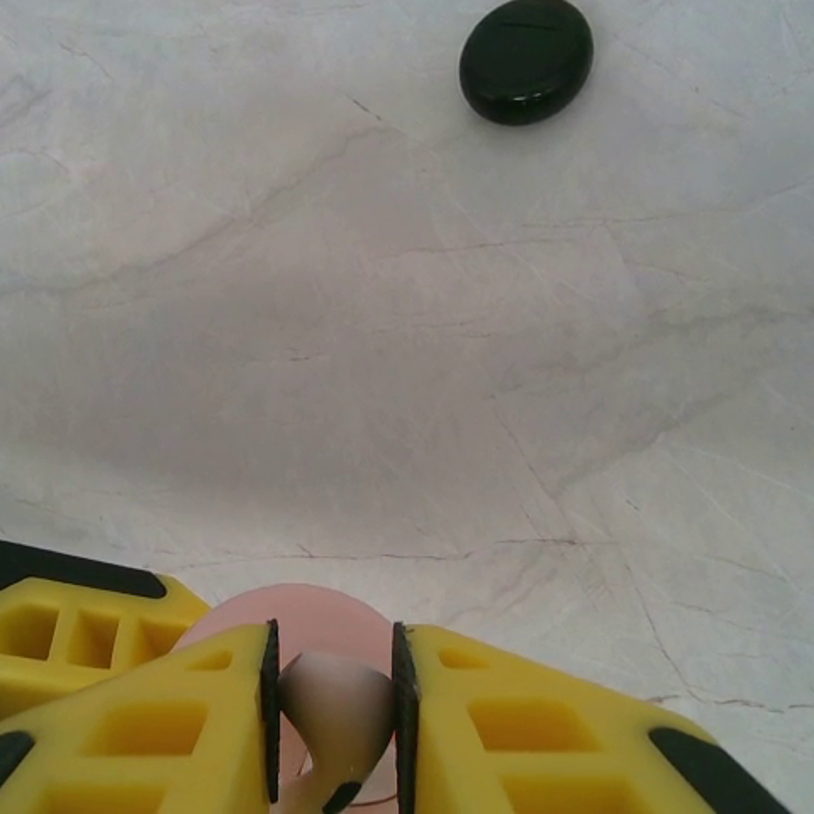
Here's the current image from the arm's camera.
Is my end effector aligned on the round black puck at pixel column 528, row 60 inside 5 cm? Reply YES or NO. NO
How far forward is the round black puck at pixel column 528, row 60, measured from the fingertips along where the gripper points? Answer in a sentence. The round black puck at pixel column 528, row 60 lies ahead of the gripper tips, along the gripper axis, by 8.3 in.
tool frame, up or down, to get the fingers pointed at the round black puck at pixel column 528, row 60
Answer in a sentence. For pointing at the round black puck at pixel column 528, row 60, the required vertical shift in the end effector's frame is up.
